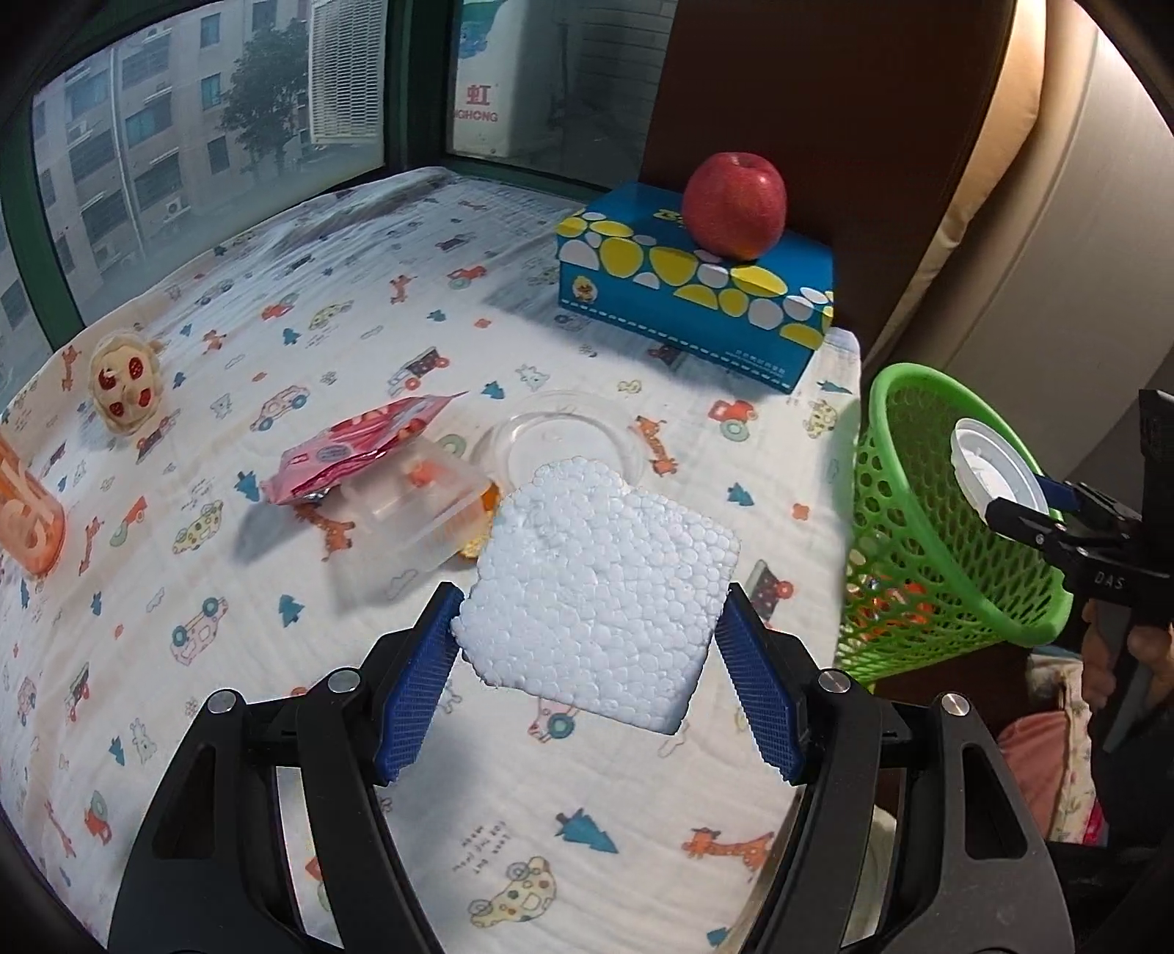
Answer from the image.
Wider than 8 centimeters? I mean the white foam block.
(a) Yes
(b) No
b

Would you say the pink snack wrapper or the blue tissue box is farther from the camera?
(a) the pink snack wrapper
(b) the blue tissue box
b

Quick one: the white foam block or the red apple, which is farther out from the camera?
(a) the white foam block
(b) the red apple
b

